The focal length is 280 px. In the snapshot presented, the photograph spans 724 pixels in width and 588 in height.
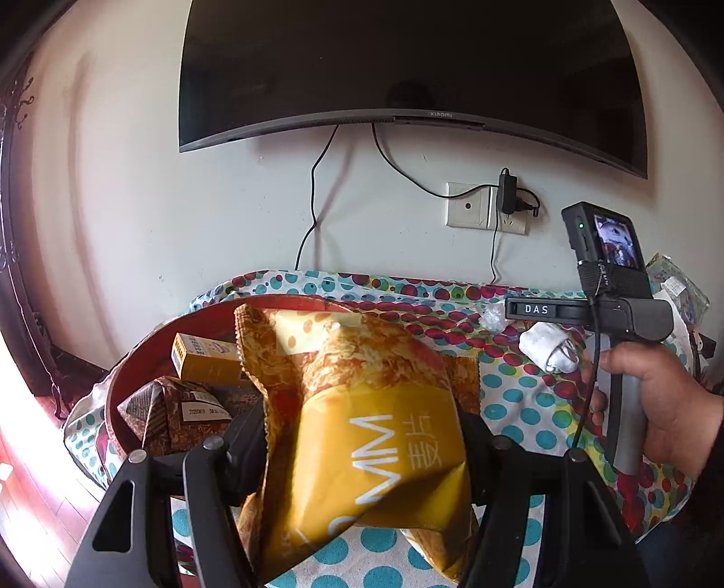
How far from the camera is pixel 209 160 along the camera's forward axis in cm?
49.1

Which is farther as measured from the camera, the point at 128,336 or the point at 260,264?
the point at 128,336

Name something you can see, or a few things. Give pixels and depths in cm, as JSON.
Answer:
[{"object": "yellow snack bag", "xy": [362, 433], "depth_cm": 6.5}, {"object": "boxes", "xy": [203, 357], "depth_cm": 23.3}]

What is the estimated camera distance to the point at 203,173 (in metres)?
0.505

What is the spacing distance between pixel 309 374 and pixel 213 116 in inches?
20.49

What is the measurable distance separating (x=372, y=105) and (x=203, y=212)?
445mm

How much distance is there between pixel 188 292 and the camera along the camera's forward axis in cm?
65.9

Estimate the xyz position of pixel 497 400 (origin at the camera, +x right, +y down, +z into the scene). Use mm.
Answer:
(150, 94, 260)

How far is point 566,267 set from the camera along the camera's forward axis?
48.7 centimetres

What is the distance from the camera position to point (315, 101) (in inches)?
13.35

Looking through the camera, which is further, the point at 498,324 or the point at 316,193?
the point at 316,193

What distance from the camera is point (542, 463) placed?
0.063 meters

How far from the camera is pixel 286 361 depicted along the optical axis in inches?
3.87

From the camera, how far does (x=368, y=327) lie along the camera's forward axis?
92 millimetres

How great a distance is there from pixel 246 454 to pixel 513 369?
0.324 m

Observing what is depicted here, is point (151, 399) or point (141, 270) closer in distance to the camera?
point (151, 399)

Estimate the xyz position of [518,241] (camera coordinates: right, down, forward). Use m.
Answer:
(0.329, -0.144, 0.487)

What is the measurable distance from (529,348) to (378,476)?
0.318 m
